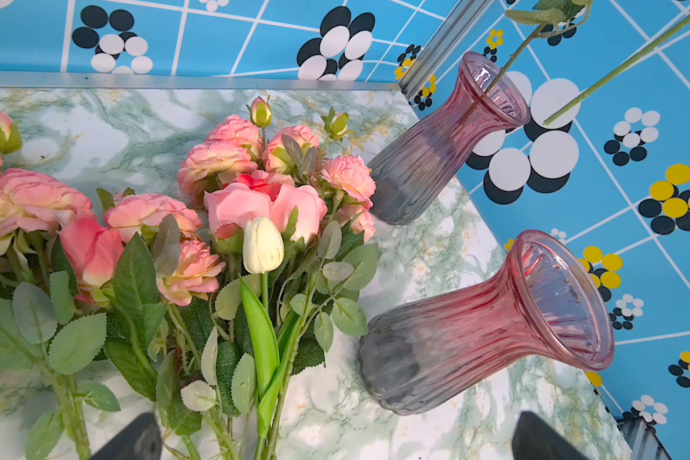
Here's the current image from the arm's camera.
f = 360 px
(1) Using column numbers that increase to the right, is the column of the pink bloom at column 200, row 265 the smaller number compared with the broad green leaf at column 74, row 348?
Solution: no
(2) If the items were numbered upward starting from the bottom of the picture, which of the ribbed pink vase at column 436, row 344 or the pink bloom gets the larger number?
Solution: the pink bloom
(3) Which of the gripper's sides, left or right, faces the broad green leaf from the wrist camera's view?
Solution: left
(4) With y measured upward from the image's bottom edge, is the y of the ribbed pink vase greater than the y of the pink bloom?
Solution: no
(5) Suppose someone pokes the pink bloom so it slides left in the picture; does it go toward the centre or away from the centre of the frame?
Solution: away from the centre
